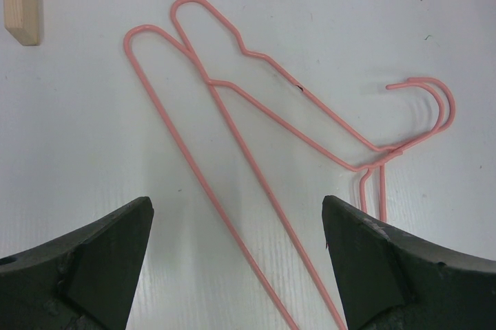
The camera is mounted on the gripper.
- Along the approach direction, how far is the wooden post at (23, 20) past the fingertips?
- approximately 13.8 cm
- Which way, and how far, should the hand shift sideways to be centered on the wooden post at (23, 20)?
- left 15.4 cm
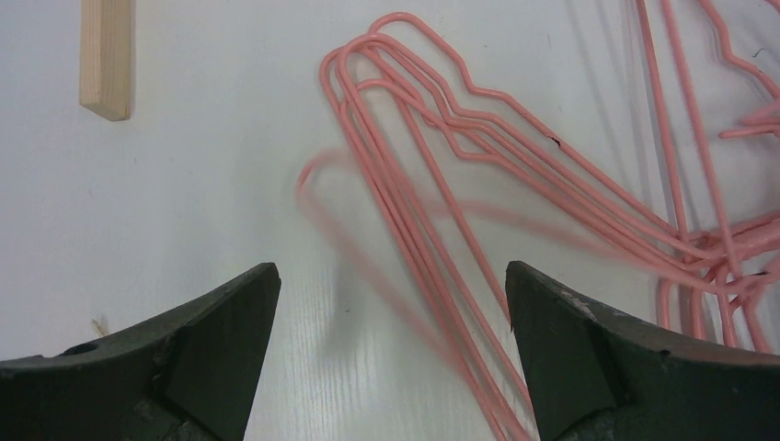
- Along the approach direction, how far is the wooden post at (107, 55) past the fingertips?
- approximately 14.0 cm
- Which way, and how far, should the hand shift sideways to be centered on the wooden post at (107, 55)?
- left 16.5 cm
